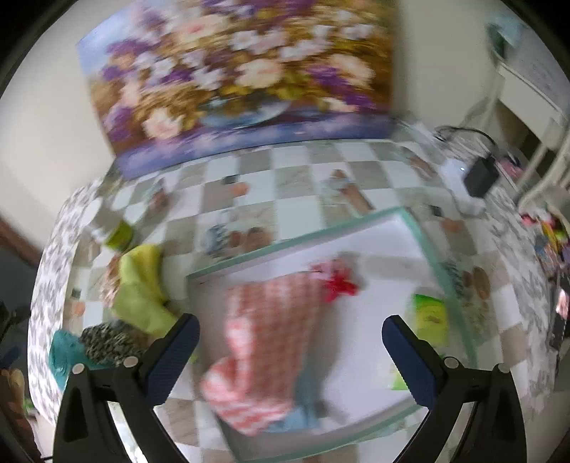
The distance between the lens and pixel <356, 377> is 20 centimetres.
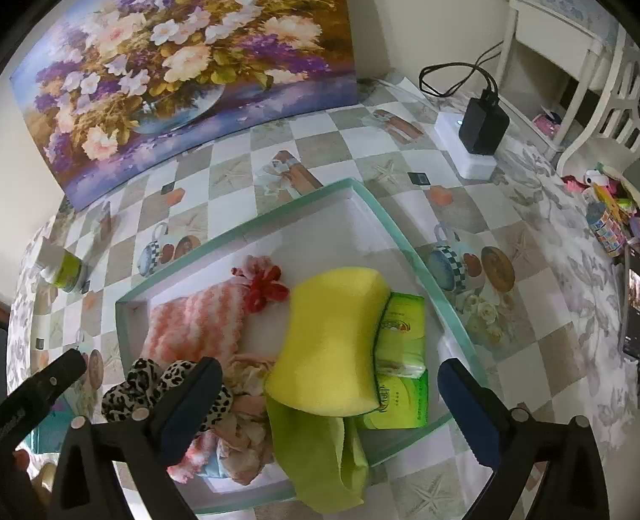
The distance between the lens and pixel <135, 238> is 30 centimetres.
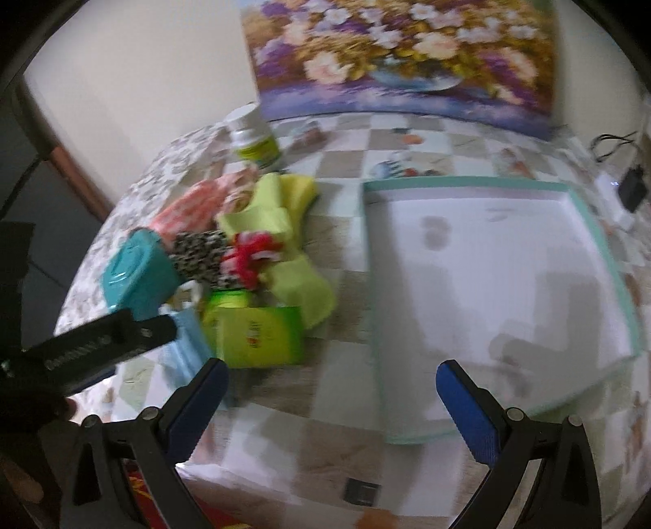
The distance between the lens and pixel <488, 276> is 19 centimetres.
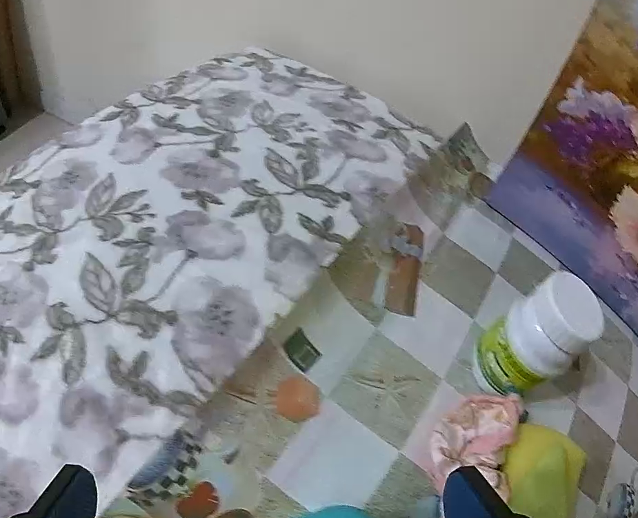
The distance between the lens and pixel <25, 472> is 19 centimetres.
